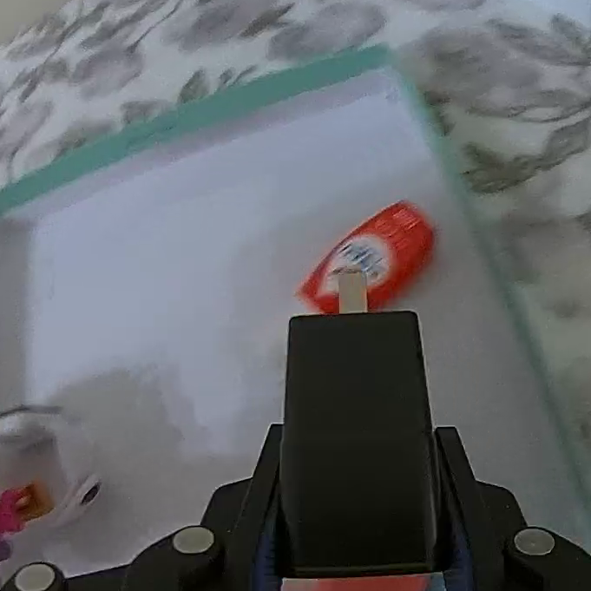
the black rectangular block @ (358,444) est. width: 2.8 centimetres
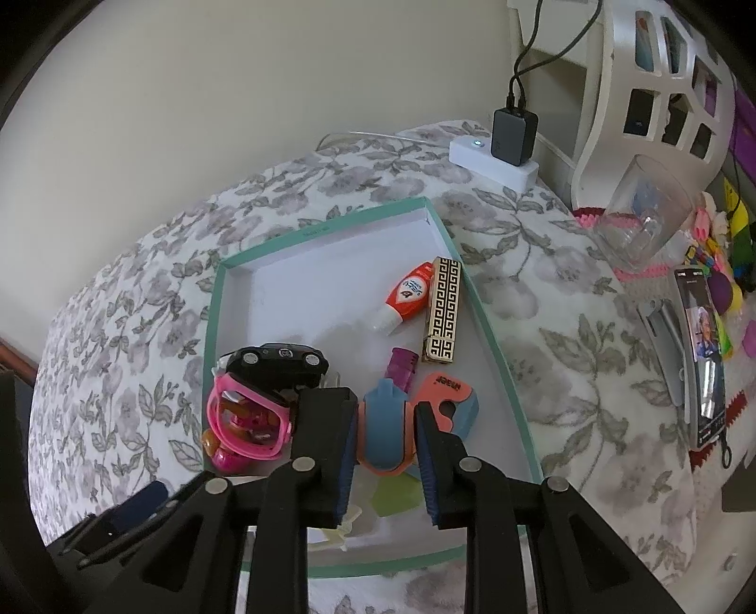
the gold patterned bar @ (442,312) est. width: 2.2 centimetres
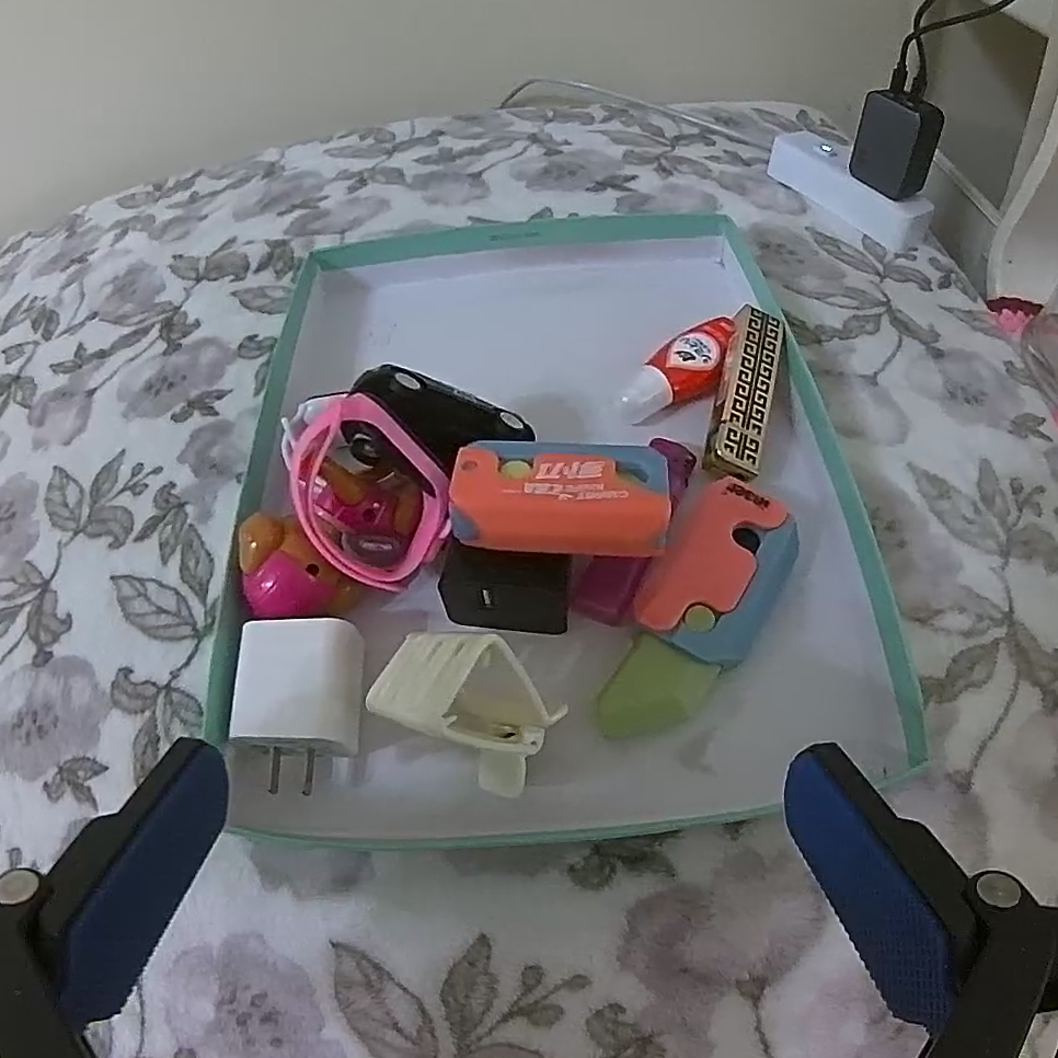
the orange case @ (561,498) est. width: 3.7 centimetres
